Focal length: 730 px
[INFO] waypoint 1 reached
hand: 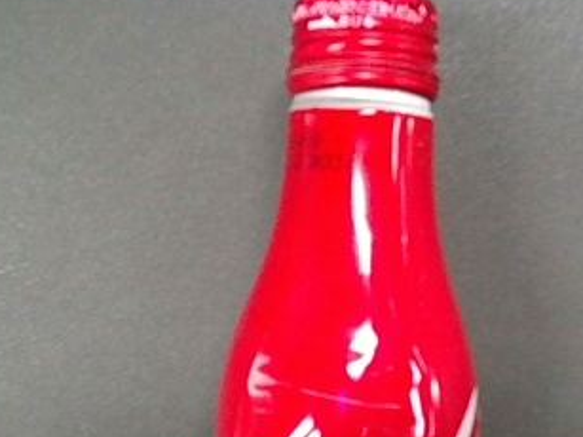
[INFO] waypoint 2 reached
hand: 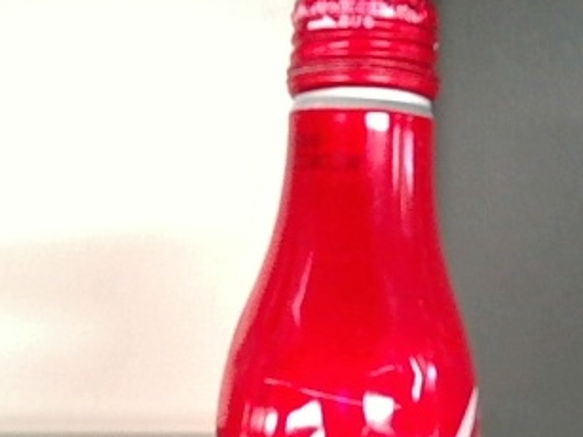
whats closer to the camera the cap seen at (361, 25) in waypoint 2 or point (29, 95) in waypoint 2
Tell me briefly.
The cap seen at (361, 25) in waypoint 2, it seems.
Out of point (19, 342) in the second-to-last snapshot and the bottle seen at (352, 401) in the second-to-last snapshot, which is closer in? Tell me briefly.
I'd say the bottle seen at (352, 401) in the second-to-last snapshot.
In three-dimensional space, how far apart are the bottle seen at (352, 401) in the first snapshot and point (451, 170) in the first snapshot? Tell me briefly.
Roughly 7.0 cm.
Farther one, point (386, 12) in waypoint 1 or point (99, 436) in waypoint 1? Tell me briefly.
The more distant is point (99, 436) in waypoint 1.
